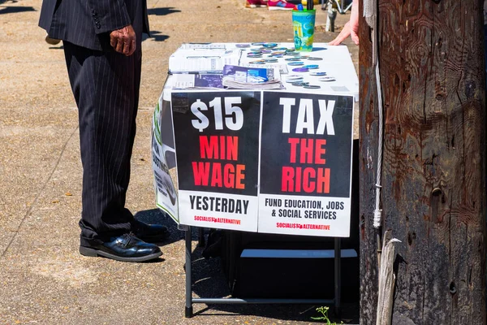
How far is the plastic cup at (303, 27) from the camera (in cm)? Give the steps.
Opposite edges: (303, 9), (303, 51)
Actual size ≈ 22.5 cm
Apparent size = 51 − 9 = 42 px
Focal length ≈ 780 px
Depth = focal length × actual size ÷ apparent size = 780 × 22.5 ÷ 42 = 417.9 cm
